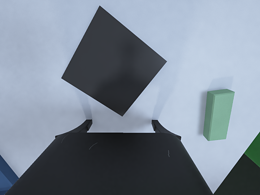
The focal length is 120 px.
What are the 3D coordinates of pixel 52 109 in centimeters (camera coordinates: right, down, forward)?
(-10.5, 1.6, 16.3)

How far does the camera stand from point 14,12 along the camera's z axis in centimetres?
12.2

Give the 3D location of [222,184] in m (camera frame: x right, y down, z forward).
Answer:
(0.389, 0.368, 0.506)

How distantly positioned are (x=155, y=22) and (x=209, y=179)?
268 mm

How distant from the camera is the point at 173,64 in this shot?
0.142m

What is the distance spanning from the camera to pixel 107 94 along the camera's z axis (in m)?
0.153

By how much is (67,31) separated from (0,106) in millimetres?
139

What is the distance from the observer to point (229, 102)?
0.472ft

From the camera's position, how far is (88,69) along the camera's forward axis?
0.142m

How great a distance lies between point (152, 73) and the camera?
0.470 feet

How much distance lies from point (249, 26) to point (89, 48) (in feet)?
0.567

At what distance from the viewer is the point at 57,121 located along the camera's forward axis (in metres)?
0.170

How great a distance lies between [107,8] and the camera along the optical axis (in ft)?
0.398

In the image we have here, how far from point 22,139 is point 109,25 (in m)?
0.205

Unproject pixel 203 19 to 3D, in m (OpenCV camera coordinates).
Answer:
(0.077, -0.081, 0.125)

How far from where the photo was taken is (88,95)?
153 mm
